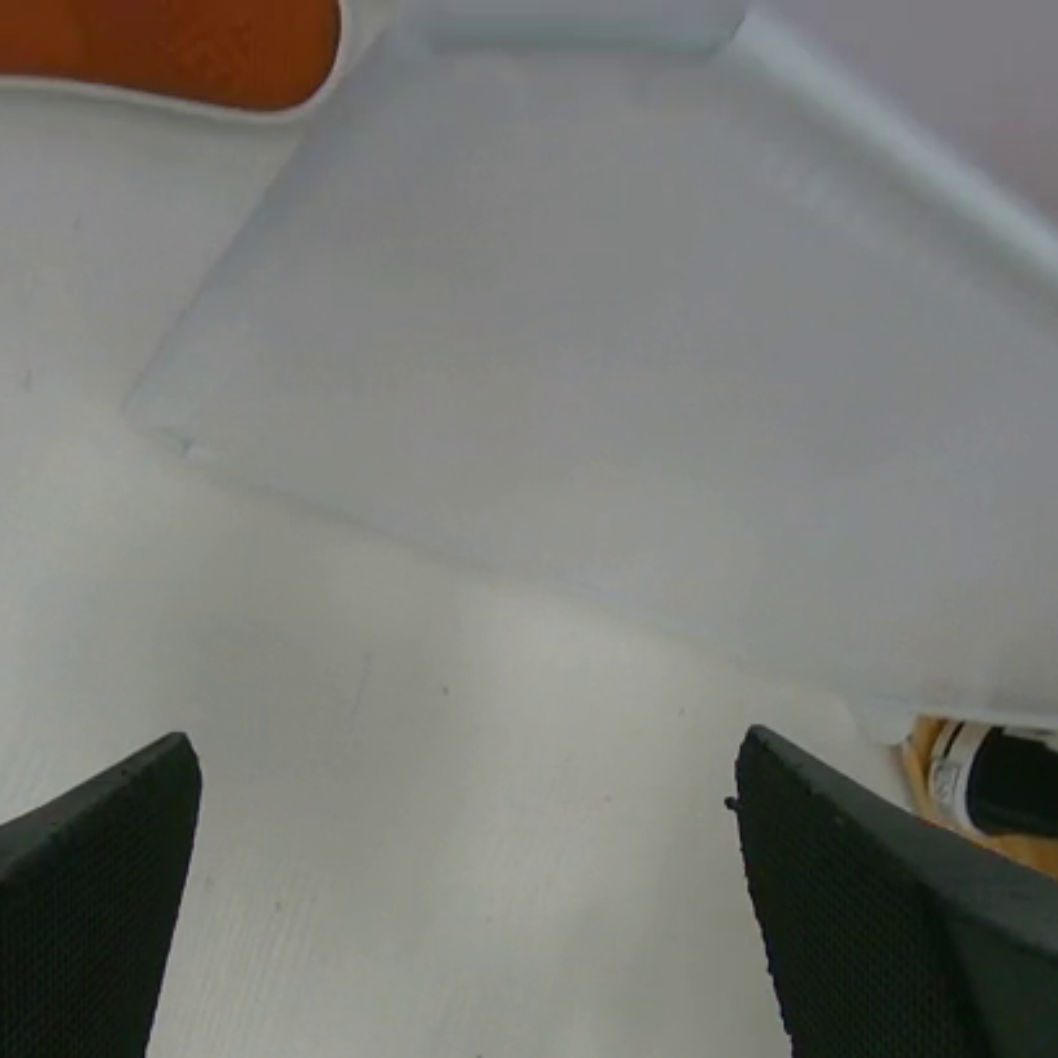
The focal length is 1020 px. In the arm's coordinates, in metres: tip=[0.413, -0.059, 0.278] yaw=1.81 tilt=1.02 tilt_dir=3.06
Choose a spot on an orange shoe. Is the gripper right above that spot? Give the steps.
Orange shoe: pixel (234, 58)
Where the gripper would land: (157, 713)
Gap right in the picture ≈ 0.016 m
Gap up in the picture ≈ 0.238 m
Picture right, in the arm's axes = (cos(yaw), sin(yaw)) = (cos(1.81), sin(1.81)) = (-0.237, 0.972)
Picture up, in the arm's axes = (-sin(yaw), cos(yaw)) = (-0.972, -0.237)
Move = gap right * picture right + gap up * picture up = 0.016 * (-0.237, 0.972) + 0.238 * (-0.972, -0.237) = (-0.235, -0.041) m
New position = tip + move = (0.413, -0.059) + (-0.235, -0.041) = (0.178, -0.100) m
Length of the move = sqrt((-0.235)^2 + (-0.041)^2) = 0.239 m
Lined up (within 0.02 m)? 0.239 >= 0.02, so no
